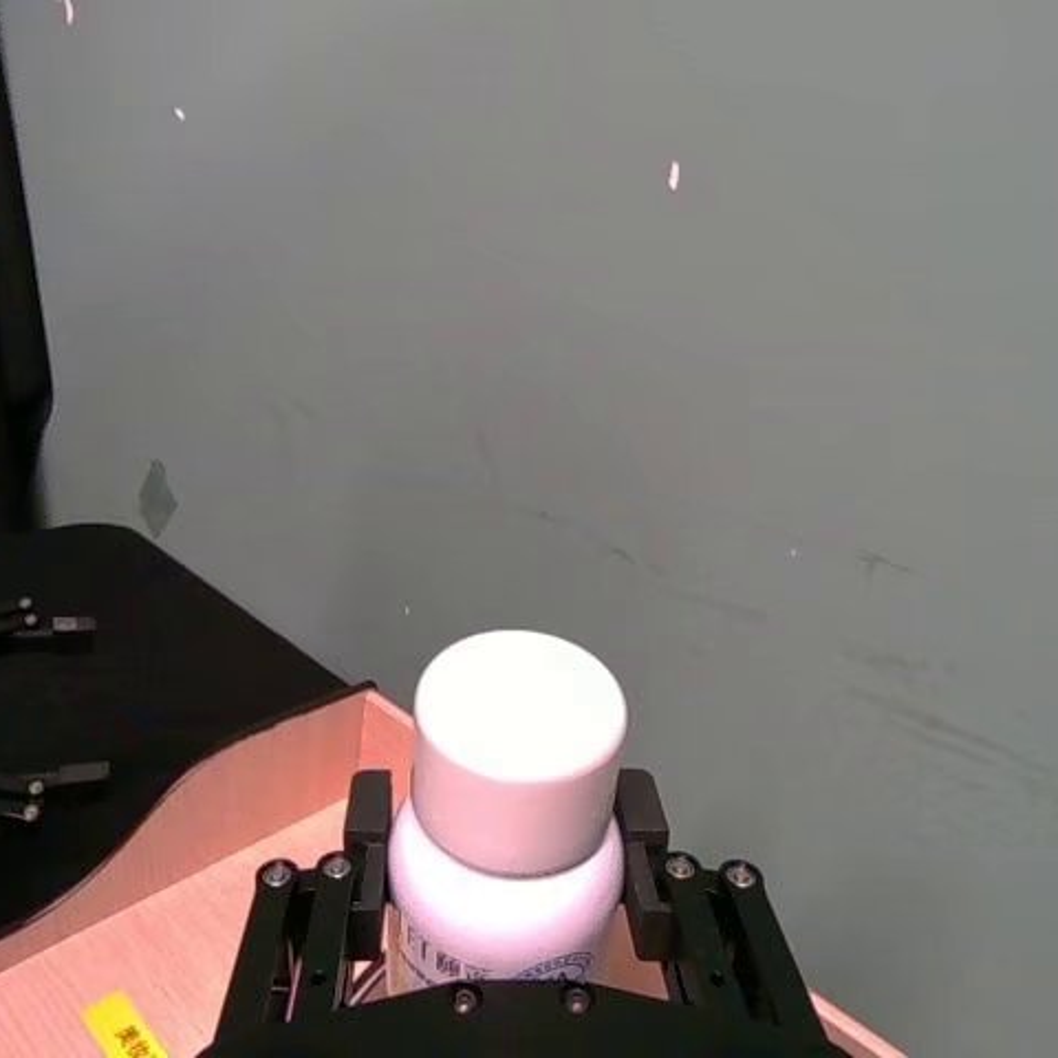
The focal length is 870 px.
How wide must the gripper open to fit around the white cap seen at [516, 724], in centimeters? around 3 cm
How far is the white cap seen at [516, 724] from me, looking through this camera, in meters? around 0.13 m
